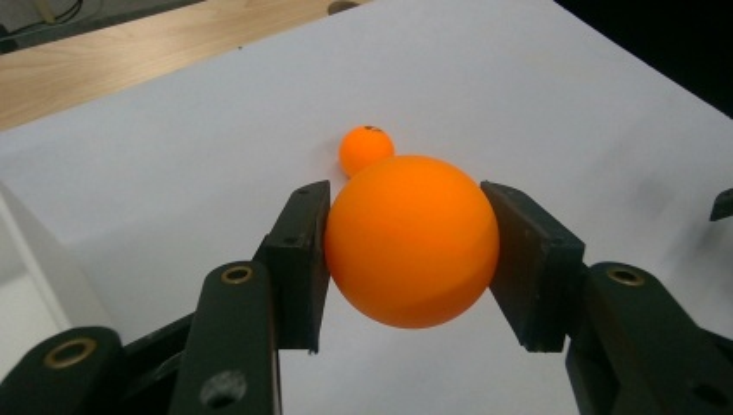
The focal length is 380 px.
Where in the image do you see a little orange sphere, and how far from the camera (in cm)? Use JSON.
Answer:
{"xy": [365, 149], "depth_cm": 25.5}

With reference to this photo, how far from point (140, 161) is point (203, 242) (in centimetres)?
7.8

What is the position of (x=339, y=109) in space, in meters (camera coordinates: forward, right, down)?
(0.316, -0.023, -0.082)

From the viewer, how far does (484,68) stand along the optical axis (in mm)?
384

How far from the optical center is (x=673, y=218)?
327mm

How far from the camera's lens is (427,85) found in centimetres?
35.2

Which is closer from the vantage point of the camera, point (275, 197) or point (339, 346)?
point (339, 346)

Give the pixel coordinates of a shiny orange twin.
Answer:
(412, 239)

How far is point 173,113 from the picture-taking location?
28.3 cm

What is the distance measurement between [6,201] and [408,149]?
24.4 cm

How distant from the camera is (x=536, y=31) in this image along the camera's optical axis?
0.438 metres

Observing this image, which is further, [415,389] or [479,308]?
[479,308]

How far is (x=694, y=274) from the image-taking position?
0.301 meters

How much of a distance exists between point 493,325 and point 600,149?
8.77 inches

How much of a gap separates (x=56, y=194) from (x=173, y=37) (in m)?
0.192

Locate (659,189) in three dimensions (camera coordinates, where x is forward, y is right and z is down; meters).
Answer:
(0.343, 0.270, -0.017)

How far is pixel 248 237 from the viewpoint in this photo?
244 mm

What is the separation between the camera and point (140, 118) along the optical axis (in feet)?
0.904

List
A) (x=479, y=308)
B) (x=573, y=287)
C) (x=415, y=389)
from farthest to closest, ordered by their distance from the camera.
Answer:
1. (x=479, y=308)
2. (x=415, y=389)
3. (x=573, y=287)
